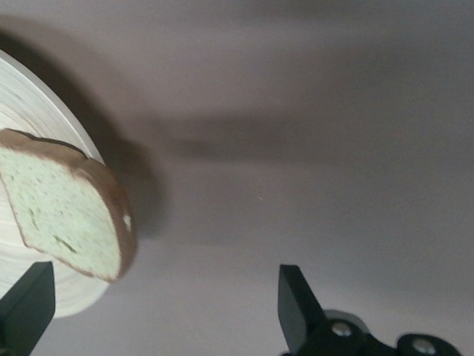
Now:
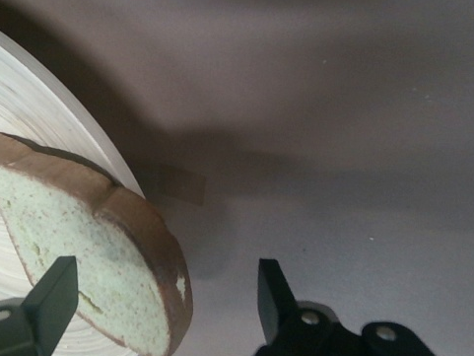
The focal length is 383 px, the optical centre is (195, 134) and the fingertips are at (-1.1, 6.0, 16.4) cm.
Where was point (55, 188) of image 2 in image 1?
[47, 160]
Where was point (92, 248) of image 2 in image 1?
[70, 200]
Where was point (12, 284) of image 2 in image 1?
[9, 251]
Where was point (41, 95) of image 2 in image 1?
[40, 100]
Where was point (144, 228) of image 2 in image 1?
[104, 181]
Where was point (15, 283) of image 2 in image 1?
[11, 250]
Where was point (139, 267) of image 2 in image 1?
[100, 207]
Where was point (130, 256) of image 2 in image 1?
[95, 200]
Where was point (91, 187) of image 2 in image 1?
[71, 158]
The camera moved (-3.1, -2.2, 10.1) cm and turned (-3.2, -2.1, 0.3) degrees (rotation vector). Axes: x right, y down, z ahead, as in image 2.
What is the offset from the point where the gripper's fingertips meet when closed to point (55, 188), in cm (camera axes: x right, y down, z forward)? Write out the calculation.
Same point in image 1: (47, 160)
Lens distortion: small
Corrected for the turn = (47, 160) rotated by (3.2, 2.1, -0.3) degrees = (63, 139)
Parallax in y = 139 - 188 = -49 px
Pixels from centre = 139 - 134 = 5 px
Depth = (focal length * move down - pixels from centre * move ahead) / parallax = (383 * (-2.2) - 5 * 10.1) / (-49) = (-842.6 - 50.5) / (-49) = -893.1 / (-49) = 18.2 cm
Right of the camera = (x - centre x) * depth / focal length = (55 - 195) * 18.2 / 383 = -6.7 cm
Down from the camera = (y - centre y) * depth / focal length = (188 - 134) * 18.2 / 383 = 2.6 cm
From the fingertips = (right, down, depth) - fingertips = (-6.7, 2.6, 18.2) - (-1.1, 6.0, 16.4) = (-5.6, -3.4, 1.8) cm
Would the fingertips close on that exact spot? no
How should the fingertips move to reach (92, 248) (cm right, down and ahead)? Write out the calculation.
Same point in image 1: (70, 200)
Lens distortion: small
Corrected for the turn = (70, 200) rotated by (3.2, 2.1, -0.3) degrees = (87, 178)
Parallax in y = 178 - 248 = -70 px
Pixels from centre = 178 - 134 = 44 px
Depth = (focal length * move down - pixels from centre * move ahead) / parallax = (383 * (-2.2) - 44 * 10.1) / (-70) = (-842.6 - 444.4) / (-70) = -1287 / (-70) = 18.4 cm
Right of the camera = (x - centre x) * depth / focal length = (92 - 195) * 18.4 / 383 = -4.9 cm
Down from the camera = (y - centre y) * depth / focal length = (248 - 134) * 18.4 / 383 = 5.5 cm
From the fingertips = (right, down, depth) - fingertips = (-4.9, 5.5, 18.4) - (-1.1, 6.0, 16.4) = (-3.8, -0.5, 2.0) cm
Would the fingertips close on that exact spot? no
